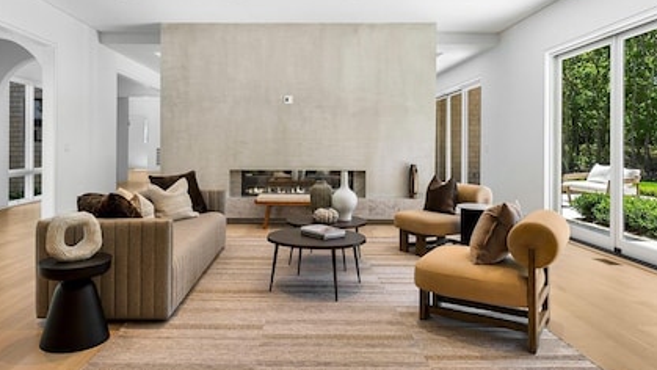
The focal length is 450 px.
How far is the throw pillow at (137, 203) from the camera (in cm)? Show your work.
Edge pixels: (122, 187), (153, 218)
True size ≈ 34.5 cm
Size in the image = √((153 - 122)² + (218 - 187)²) = 44 px
Depth = focal length × true size / size in the image = 450 × 34.5 / 44 = 352.8 cm
